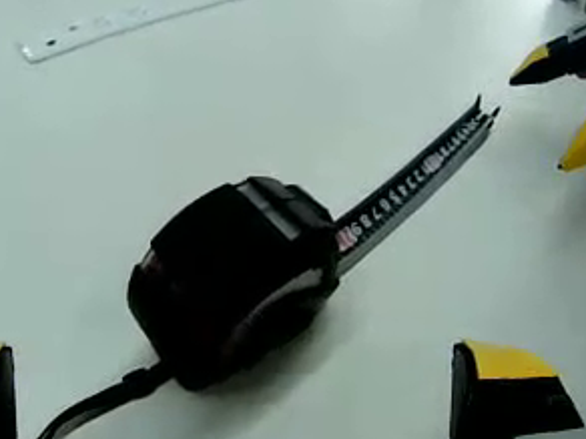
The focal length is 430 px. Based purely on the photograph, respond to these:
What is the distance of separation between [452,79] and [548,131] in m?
0.117

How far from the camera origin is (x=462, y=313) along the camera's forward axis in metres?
0.226

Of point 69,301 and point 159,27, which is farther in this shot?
point 159,27

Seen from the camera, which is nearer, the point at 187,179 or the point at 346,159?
the point at 187,179

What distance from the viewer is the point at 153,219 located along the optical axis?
0.779 ft

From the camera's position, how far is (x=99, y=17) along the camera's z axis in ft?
1.289

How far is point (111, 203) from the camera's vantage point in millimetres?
239

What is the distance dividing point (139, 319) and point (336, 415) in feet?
0.324

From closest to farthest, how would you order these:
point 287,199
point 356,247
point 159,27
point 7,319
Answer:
point 287,199, point 7,319, point 356,247, point 159,27

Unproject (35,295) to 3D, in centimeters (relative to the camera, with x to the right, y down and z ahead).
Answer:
(-13.2, 4.5, 19.2)

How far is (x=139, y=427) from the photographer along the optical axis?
0.164 metres

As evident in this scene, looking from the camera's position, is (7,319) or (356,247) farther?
(356,247)

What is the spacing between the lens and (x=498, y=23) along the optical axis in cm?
55.9

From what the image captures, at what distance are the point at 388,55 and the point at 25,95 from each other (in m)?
0.354

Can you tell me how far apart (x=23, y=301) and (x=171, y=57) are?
0.257 m

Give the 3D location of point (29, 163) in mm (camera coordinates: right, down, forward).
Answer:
(-178, -32, 247)

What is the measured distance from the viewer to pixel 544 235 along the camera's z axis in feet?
0.896

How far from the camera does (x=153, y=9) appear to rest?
0.418 metres

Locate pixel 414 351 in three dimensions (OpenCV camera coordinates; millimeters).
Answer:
(63, 70, 209)

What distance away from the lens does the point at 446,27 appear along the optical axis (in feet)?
1.638

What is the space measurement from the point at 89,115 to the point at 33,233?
0.115 metres

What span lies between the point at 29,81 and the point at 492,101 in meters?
0.443

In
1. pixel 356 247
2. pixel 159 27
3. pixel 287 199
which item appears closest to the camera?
pixel 287 199
